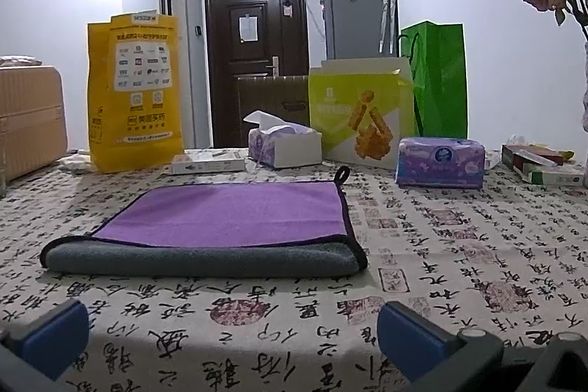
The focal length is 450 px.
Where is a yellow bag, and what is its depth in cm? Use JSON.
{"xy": [132, 50], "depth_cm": 78.1}
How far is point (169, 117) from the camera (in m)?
0.871
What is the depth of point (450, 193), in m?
0.581
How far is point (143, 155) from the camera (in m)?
0.857
